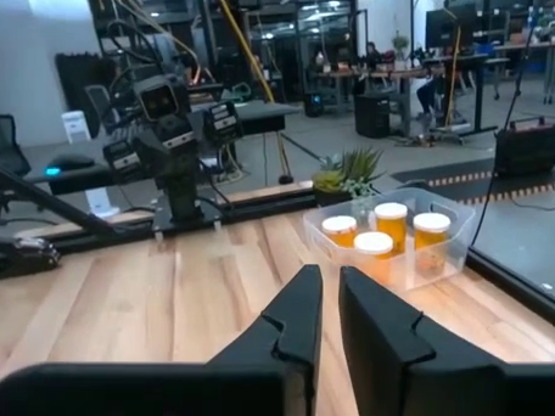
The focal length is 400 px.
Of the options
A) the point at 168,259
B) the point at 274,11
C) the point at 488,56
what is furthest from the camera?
the point at 274,11

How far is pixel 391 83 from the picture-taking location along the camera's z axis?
17.482 ft

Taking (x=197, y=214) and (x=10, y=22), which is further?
(x=10, y=22)

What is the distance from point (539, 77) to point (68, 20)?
20.375 feet

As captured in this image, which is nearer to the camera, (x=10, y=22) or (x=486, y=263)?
(x=486, y=263)

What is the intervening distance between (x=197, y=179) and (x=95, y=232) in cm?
20.2

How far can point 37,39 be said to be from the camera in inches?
188.93

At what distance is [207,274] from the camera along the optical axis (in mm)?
584

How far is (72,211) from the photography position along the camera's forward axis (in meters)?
0.69

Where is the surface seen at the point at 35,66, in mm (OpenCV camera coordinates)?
(-2885, -1697, 4851)

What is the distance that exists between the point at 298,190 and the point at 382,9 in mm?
5430

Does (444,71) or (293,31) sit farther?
(293,31)

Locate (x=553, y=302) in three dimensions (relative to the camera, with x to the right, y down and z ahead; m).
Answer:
(0.295, 0.101, 0.403)

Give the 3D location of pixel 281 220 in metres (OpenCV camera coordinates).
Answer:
(0.009, 0.024, 0.742)

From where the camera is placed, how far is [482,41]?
183.05 inches

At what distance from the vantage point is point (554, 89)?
5.13m

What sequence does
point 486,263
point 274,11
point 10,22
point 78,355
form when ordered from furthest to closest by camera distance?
point 274,11
point 10,22
point 486,263
point 78,355

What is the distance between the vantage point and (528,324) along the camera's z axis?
40.2cm

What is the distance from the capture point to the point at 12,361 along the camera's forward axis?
1.465 feet

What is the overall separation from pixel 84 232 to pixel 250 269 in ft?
1.15

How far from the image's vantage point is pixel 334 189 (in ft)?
2.31

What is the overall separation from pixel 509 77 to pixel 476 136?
106.0cm

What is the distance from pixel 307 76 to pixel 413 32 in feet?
5.16
